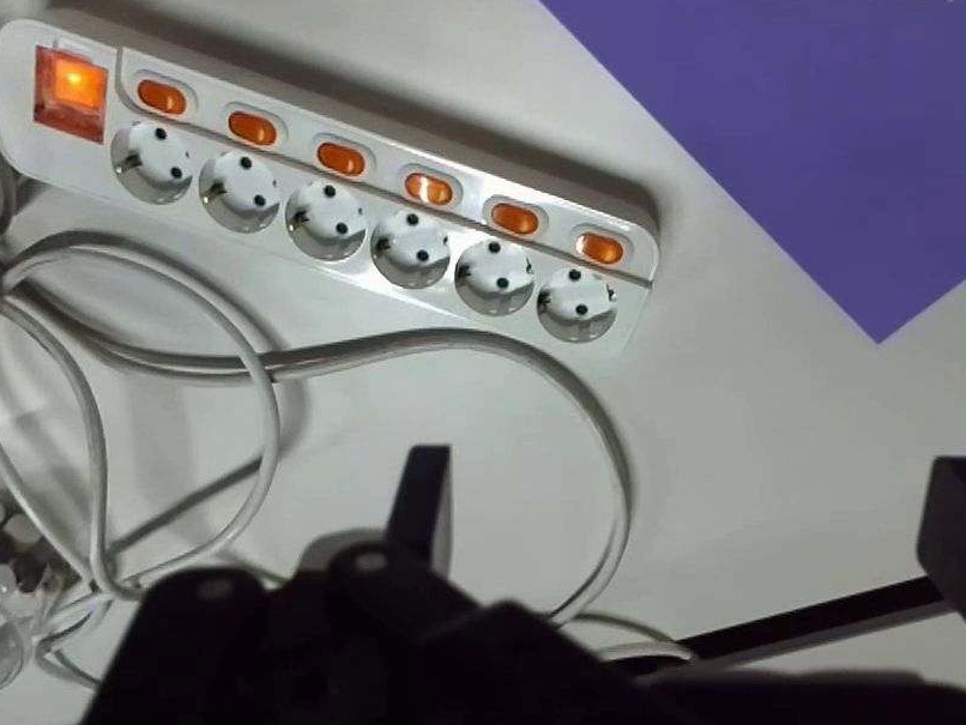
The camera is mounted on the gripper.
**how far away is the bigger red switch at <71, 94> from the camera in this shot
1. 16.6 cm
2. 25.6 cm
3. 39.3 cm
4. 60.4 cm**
3

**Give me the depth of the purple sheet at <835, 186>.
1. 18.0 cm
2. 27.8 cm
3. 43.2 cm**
3

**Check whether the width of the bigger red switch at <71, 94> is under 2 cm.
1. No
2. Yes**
1

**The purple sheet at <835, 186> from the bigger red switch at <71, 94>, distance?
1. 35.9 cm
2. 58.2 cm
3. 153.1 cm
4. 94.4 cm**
1

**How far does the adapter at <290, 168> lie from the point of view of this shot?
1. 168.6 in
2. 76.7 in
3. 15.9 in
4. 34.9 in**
3

